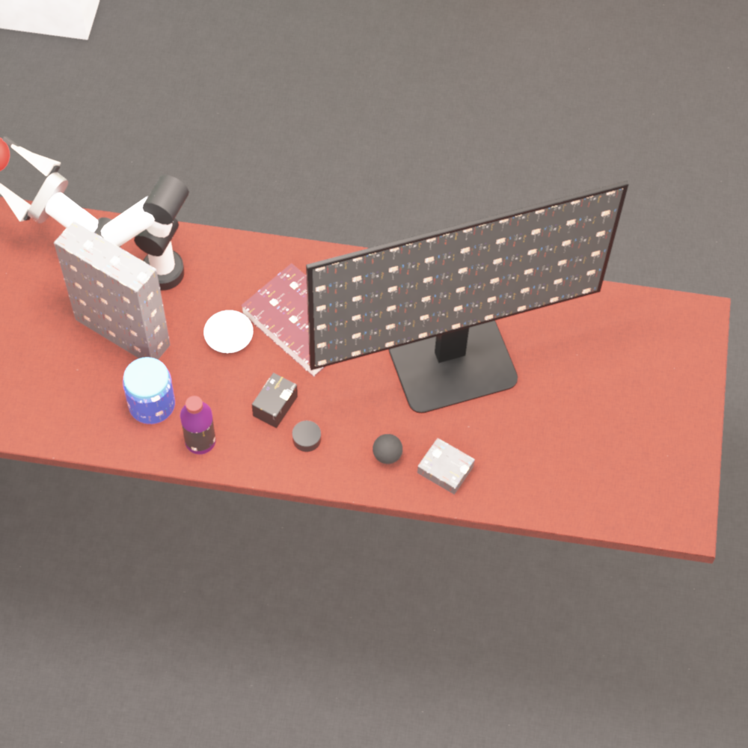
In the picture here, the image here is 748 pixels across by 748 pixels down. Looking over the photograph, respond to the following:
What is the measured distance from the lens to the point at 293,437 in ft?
10.093

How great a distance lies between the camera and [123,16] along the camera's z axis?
4561 mm

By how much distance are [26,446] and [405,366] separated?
73.0cm

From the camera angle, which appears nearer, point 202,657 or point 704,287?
point 202,657

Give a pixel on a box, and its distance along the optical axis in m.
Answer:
[446,466], 3.047 m

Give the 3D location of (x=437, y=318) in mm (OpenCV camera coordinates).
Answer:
(115, -101, 2996)

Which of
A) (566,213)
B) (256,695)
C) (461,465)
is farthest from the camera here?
(256,695)

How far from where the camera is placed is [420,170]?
4.330 meters

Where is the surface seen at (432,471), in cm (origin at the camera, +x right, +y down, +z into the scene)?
(10.8, 18.0, 304.2)

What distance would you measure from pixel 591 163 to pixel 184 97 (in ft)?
3.611

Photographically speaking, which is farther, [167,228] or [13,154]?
[13,154]

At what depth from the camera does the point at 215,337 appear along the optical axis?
320.0 centimetres

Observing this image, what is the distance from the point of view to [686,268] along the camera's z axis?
419.9 cm

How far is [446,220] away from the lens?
4.258 meters

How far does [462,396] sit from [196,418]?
517mm

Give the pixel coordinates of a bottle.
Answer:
[197,425]

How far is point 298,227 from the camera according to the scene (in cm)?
424.0

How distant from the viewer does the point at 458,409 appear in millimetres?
3139

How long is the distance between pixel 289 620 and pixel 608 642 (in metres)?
0.721
